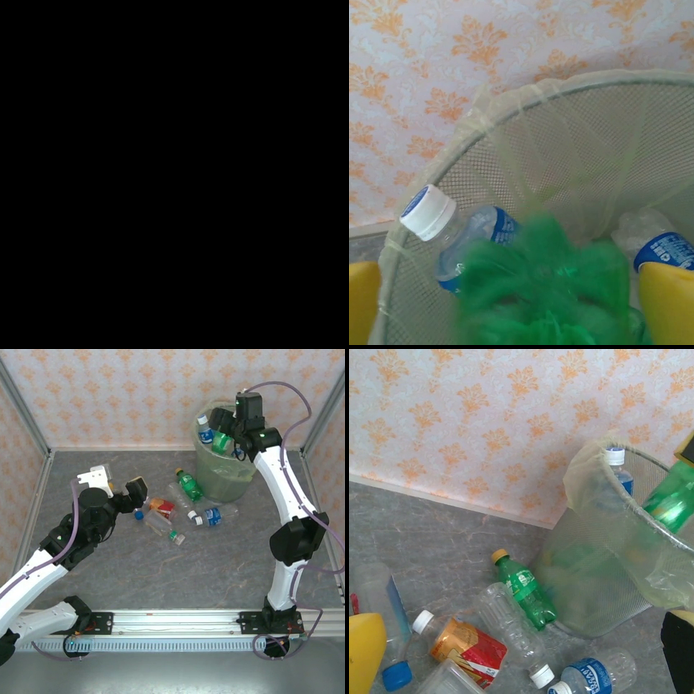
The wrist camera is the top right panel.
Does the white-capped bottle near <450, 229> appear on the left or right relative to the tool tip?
left
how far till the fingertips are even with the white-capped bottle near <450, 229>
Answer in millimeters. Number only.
73
